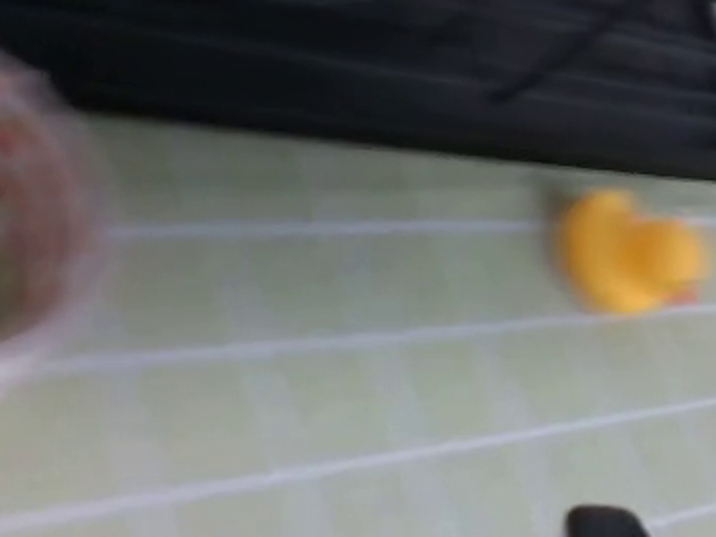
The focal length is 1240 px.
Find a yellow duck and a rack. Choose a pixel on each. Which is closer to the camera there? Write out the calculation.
Yellow duck: at (630, 263), depth ~ 47.3 cm
Rack: at (639, 29), depth ~ 55.1 cm
Compare the depths: 47.3 < 55.1
Closer to the camera: yellow duck
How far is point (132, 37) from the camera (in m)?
0.366
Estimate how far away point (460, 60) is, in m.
0.458
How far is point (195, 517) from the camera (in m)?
0.339
